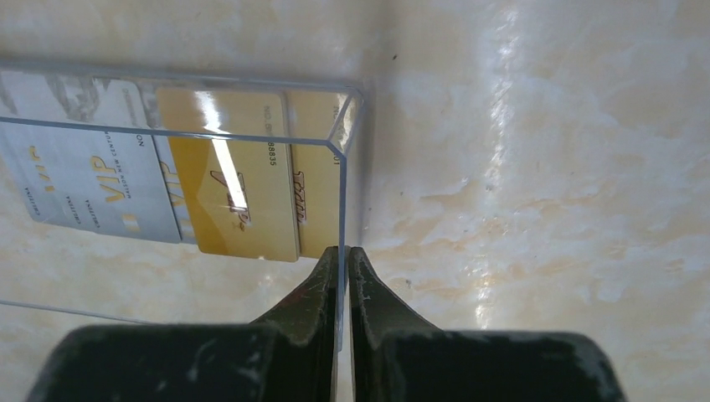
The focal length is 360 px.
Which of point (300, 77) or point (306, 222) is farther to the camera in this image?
point (306, 222)

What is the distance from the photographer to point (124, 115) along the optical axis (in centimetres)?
16.8

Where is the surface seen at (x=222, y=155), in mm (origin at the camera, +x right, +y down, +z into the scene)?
(-61, -22, 167)

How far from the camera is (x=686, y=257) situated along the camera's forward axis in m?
0.174

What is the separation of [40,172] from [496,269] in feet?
0.827

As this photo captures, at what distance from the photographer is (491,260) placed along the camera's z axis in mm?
191

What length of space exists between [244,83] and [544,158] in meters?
0.135

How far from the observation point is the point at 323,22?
5.45 inches

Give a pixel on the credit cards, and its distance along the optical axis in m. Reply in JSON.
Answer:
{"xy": [226, 193], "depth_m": 0.176}

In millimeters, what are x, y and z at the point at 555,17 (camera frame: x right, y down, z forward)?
(73, -68, 130)

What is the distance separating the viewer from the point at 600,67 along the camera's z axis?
13.7 centimetres

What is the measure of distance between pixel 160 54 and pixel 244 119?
44 millimetres

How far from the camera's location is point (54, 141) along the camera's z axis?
0.180 m

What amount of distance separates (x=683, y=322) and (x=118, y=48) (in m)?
0.313

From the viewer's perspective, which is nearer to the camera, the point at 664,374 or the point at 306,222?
the point at 306,222

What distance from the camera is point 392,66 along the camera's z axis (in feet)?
0.477

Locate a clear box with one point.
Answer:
(342, 185)

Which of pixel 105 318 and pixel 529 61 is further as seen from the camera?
pixel 105 318

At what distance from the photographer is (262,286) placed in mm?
227
